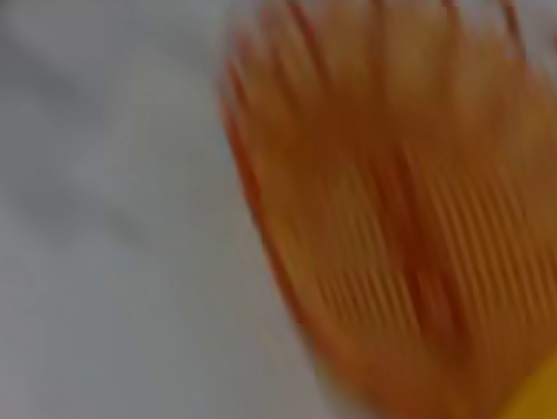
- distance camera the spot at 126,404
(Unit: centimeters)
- Roughly 28.7 cm
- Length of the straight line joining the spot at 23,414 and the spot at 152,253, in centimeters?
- Roughly 6.3 cm
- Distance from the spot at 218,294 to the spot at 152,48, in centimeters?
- Roughly 10.1 cm
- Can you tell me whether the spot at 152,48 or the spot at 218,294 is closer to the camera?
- The spot at 218,294
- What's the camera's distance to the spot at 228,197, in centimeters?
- Roughly 32.8 cm
